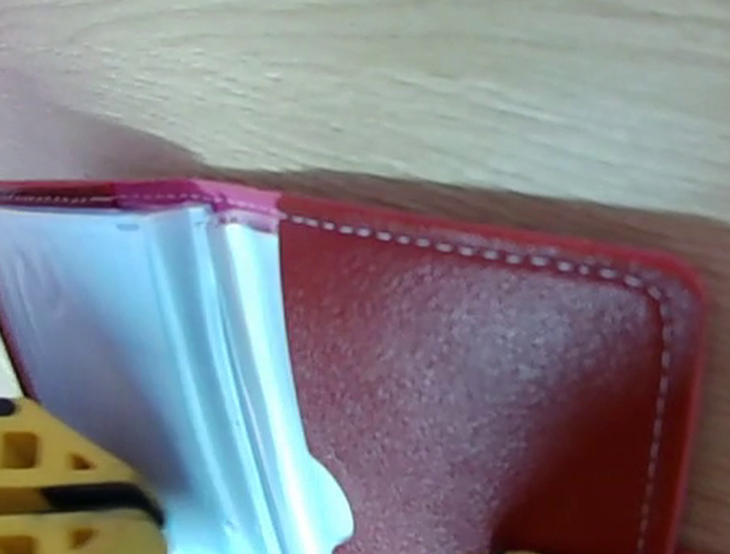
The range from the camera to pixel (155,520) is 121 millimetres.
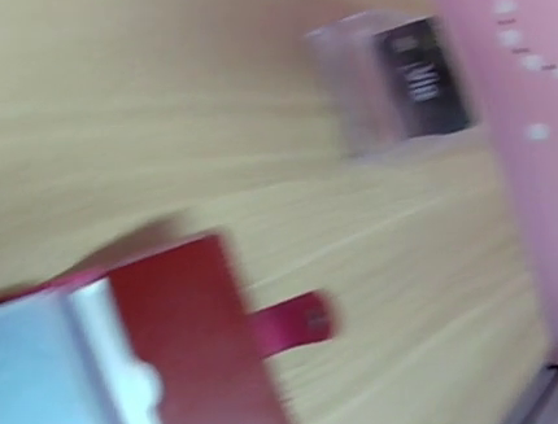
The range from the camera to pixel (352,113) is 395 millimetres.
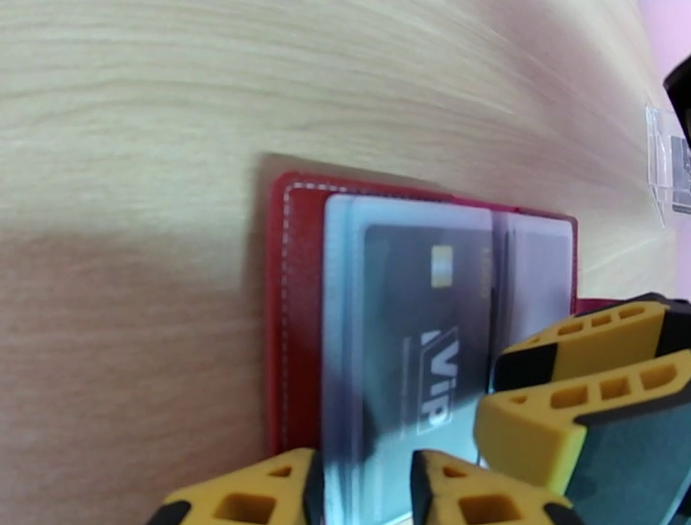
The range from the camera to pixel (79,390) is 66 millimetres.
